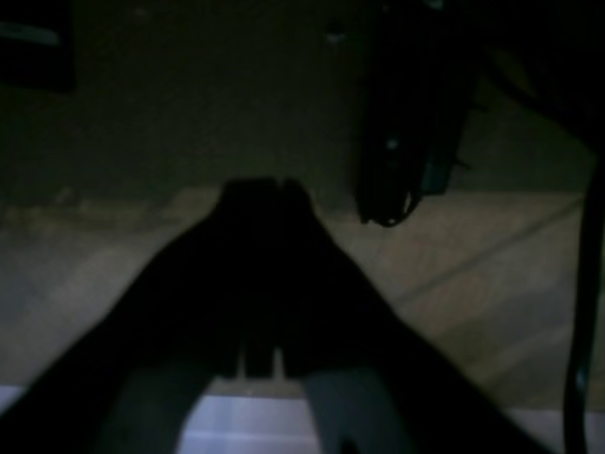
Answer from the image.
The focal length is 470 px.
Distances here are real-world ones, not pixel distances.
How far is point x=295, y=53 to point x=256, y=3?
6.2 cm

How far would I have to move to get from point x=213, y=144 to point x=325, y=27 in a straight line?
17.7 cm

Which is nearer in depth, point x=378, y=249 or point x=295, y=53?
point x=295, y=53

